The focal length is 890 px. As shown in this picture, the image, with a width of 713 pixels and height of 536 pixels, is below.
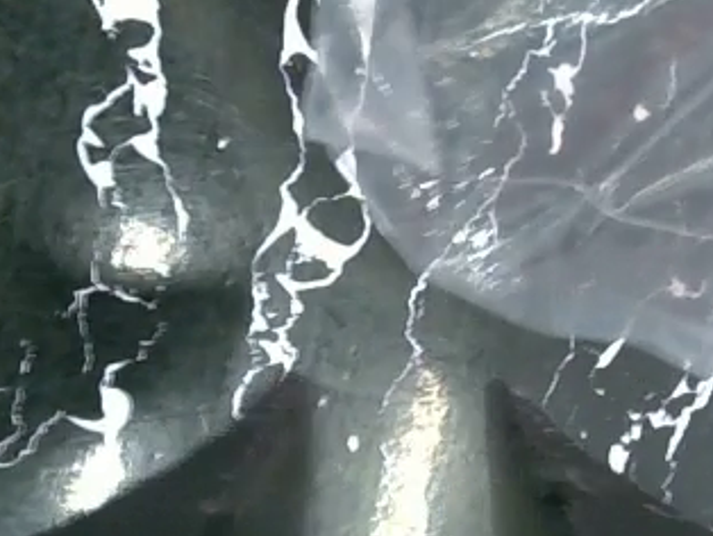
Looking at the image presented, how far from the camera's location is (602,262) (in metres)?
0.27

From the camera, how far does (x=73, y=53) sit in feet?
0.66

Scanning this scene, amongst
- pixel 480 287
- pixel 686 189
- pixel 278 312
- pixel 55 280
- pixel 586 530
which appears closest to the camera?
pixel 586 530

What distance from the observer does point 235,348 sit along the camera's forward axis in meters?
0.22

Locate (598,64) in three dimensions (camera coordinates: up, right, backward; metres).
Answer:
(0.060, 0.072, -0.259)

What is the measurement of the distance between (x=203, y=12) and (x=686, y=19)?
0.501 feet

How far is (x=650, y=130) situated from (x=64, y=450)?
0.19 m

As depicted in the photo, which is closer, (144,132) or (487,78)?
(144,132)

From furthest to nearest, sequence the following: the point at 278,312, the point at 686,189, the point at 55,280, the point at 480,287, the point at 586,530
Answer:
the point at 686,189 > the point at 480,287 > the point at 278,312 > the point at 55,280 > the point at 586,530

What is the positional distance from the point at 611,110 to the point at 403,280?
0.09 metres

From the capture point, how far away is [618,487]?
0.335 feet

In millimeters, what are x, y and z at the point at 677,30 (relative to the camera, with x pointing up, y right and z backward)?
(74, 100, -271)

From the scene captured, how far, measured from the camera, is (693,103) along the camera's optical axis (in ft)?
0.91

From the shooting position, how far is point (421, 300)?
241 mm

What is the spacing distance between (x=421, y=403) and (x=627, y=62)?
4.73 inches

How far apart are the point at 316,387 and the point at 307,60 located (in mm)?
83

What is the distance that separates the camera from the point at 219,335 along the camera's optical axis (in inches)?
8.64

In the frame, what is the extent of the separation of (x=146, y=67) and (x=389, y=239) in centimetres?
7.4

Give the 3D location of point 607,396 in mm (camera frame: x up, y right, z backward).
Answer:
(-40, 79, -272)

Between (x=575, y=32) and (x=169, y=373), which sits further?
(x=575, y=32)

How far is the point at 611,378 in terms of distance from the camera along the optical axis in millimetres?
271

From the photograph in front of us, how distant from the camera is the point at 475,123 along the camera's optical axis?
0.800 feet

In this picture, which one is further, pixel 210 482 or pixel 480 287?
pixel 480 287
